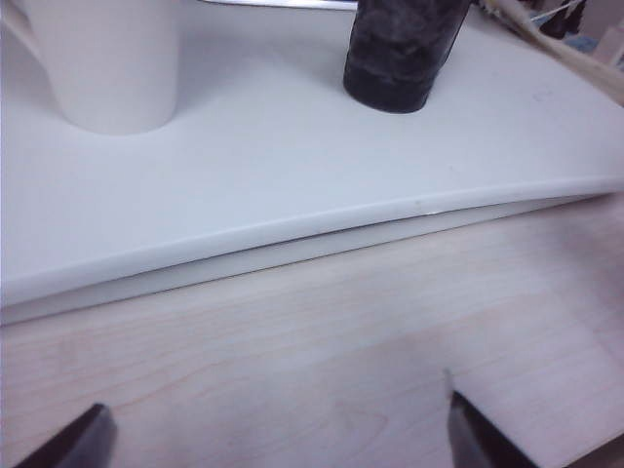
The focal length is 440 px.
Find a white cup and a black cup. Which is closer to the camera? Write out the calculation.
White cup: pixel (107, 53), depth ≈ 22.8 cm
Black cup: pixel (402, 38), depth ≈ 31.1 cm
Compare the depths: 22.8 < 31.1
Closer: white cup
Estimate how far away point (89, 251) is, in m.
0.20
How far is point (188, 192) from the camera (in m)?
0.24
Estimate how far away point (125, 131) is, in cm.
26.6
